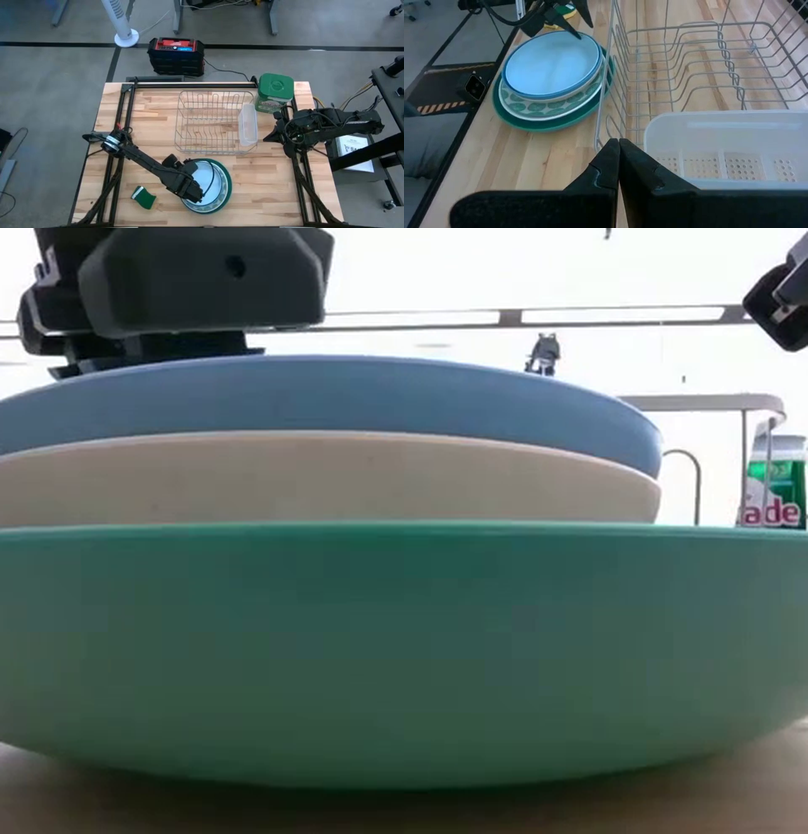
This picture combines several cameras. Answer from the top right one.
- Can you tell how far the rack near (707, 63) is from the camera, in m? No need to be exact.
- Maybe 0.42 m.
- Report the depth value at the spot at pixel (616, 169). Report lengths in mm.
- The spot at pixel (616, 169) sits about 73 mm away.
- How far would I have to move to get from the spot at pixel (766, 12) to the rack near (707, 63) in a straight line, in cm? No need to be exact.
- Roughly 24 cm in a straight line.
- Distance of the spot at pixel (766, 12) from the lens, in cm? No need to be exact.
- 49 cm, roughly.
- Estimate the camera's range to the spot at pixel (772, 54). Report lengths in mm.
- Somewhere near 412 mm.
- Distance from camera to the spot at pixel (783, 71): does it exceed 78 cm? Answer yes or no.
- no
